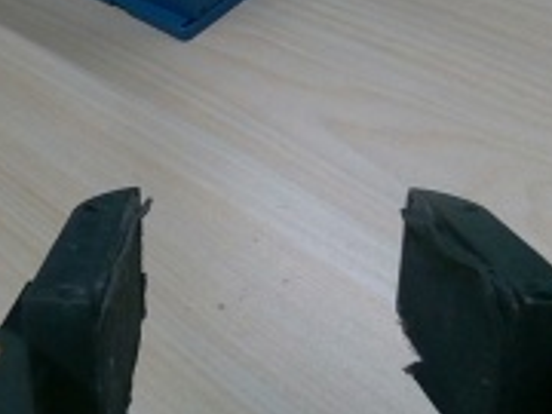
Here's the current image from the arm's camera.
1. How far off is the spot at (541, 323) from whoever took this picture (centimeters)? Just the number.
7.2
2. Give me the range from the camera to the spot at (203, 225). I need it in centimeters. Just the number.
22.8
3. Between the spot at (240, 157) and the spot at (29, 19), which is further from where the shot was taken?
spot at (29, 19)
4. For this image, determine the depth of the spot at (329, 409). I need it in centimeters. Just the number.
18.6
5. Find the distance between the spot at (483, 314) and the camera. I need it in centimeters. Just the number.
7.7
